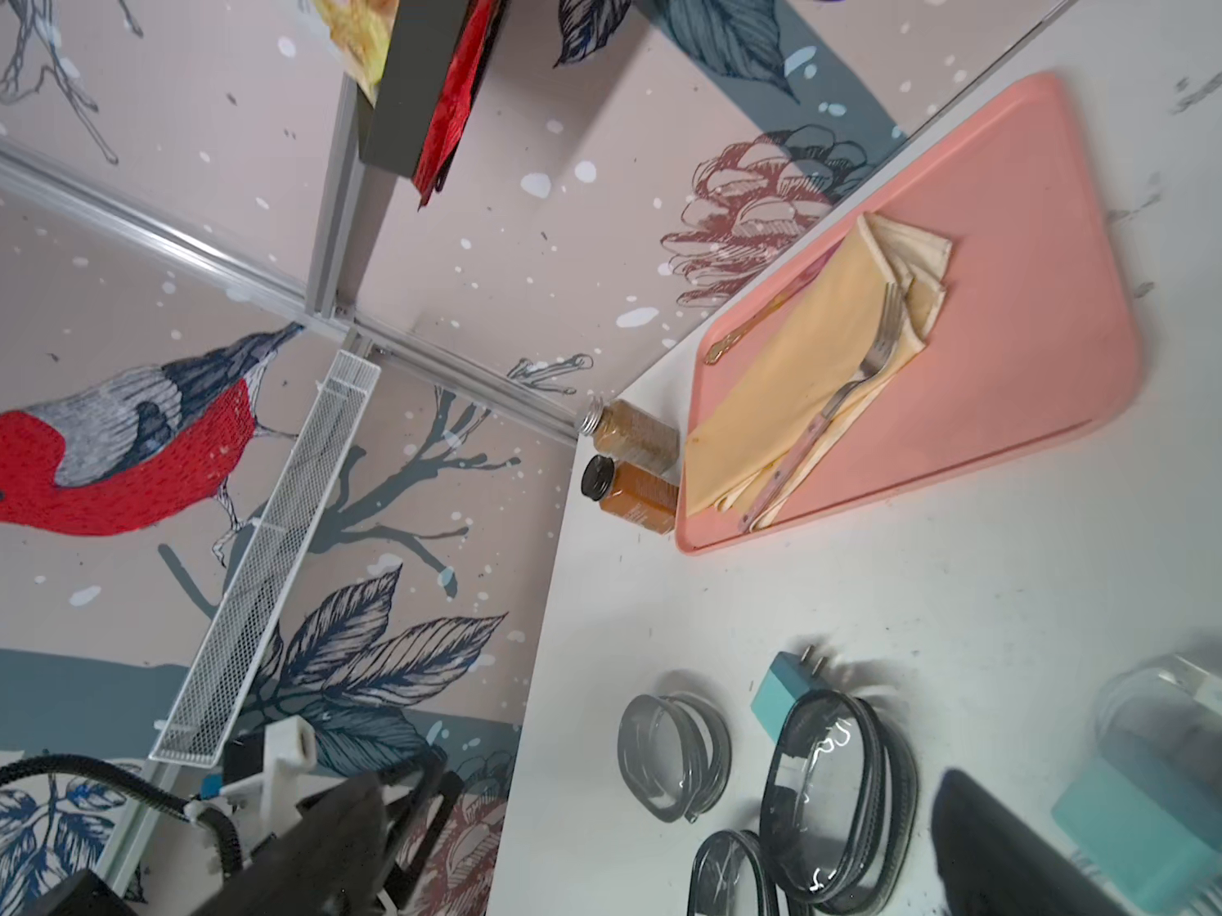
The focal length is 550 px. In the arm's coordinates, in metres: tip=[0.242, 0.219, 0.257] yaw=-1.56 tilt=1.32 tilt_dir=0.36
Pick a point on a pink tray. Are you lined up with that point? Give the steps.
Pink tray: at (1025, 373)
Spot straight below the gripper: (1141, 890)
Gap right in the picture ≈ 0.045 m, after correcting for the viewing angle (in raw pixels, the point is left of the landing spot)
Gap up in the picture ≈ 0.235 m
Picture right, in the arm's axes = (cos(yaw), sin(yaw)) = (cos(-1.56), sin(-1.56)) = (0.011, -1.000)
Picture up, in the arm's axes = (-sin(yaw), cos(yaw)) = (1.000, 0.011)
Move = gap right · picture right + gap up · picture up = 0.045 · (0.011, -1.000) + 0.235 · (1.000, 0.011) = (0.235, -0.042) m
Goal = tip + move = (0.242, 0.219) + (0.235, -0.042) = (0.477, 0.177) m
Length of the move = √(0.235² + (-0.042)²) = 0.239 m
Lined up (within 0.02 m)? 0.239 ≥ 0.02, so no
